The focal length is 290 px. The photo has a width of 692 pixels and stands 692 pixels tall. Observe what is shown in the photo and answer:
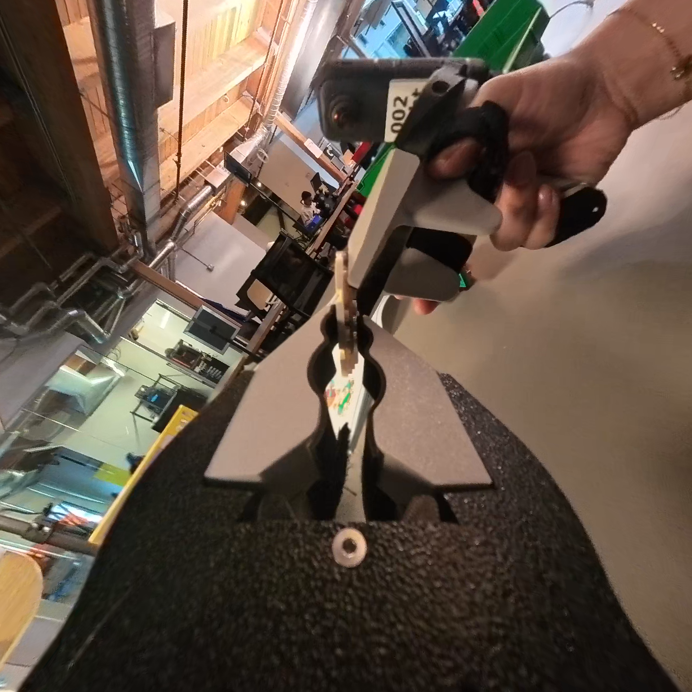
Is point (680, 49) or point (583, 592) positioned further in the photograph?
point (680, 49)

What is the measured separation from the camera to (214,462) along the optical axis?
0.067m

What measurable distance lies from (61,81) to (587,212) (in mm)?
3617

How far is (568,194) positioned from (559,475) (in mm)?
149

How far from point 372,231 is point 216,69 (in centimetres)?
660.1

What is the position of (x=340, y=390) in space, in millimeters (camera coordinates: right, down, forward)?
(-6, 52, 339)

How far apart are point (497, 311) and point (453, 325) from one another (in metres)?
0.039

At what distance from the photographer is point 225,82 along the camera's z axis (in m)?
4.674

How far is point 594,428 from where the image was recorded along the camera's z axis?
127 millimetres

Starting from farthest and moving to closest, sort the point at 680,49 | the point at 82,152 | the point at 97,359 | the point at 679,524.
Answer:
the point at 97,359 → the point at 82,152 → the point at 680,49 → the point at 679,524

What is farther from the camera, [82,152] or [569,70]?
[82,152]

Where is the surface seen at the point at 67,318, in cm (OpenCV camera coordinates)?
(-366.0, -36.8, 382.1)

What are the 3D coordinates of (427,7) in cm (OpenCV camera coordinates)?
(124.0, -514.8, 440.9)

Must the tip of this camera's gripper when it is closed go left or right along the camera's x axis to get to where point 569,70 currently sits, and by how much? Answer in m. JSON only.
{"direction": "right", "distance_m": 0.113}

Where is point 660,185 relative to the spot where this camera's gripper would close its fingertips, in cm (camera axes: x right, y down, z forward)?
(18.0, -7.7, 1.4)

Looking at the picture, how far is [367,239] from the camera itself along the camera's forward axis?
12.3 cm

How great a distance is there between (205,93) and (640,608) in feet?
20.693

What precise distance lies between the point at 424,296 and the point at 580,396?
0.095 m

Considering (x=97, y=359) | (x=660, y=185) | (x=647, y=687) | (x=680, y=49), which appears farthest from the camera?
(x=97, y=359)

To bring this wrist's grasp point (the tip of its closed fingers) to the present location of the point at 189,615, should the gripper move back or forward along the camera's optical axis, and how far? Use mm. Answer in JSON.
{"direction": "back", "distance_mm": 110}

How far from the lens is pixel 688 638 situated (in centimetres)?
8.2

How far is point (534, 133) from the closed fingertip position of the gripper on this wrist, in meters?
0.140

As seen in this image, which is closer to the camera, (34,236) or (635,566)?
(635,566)

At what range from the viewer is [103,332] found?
15.003ft

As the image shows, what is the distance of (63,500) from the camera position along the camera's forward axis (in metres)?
4.705

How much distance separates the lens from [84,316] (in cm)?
405.8

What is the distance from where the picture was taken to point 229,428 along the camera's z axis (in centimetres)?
7.6
